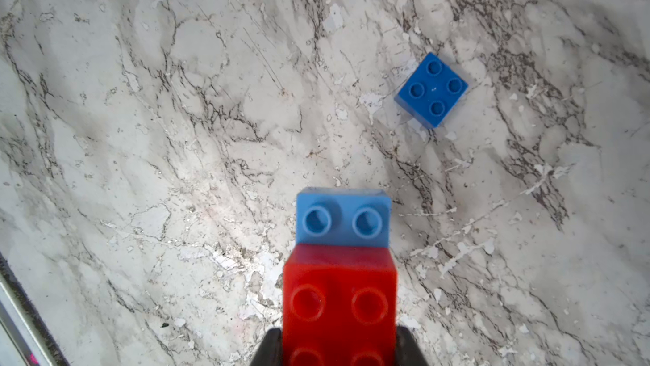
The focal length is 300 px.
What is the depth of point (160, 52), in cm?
21.2
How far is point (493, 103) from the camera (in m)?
0.203
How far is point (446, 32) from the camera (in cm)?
20.1
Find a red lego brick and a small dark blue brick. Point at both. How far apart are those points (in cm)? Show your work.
Red lego brick: pixel (337, 280), depth ≈ 7.8 cm
Small dark blue brick: pixel (432, 90), depth ≈ 18.7 cm
Gap across the image ≈ 9.7 cm
Depth gap = 18.7 − 7.8 = 10.9 cm
Straight-line distance = √(gap across the image² + depth gap²) = √(9.7² + 10.9²) = 14.6 cm
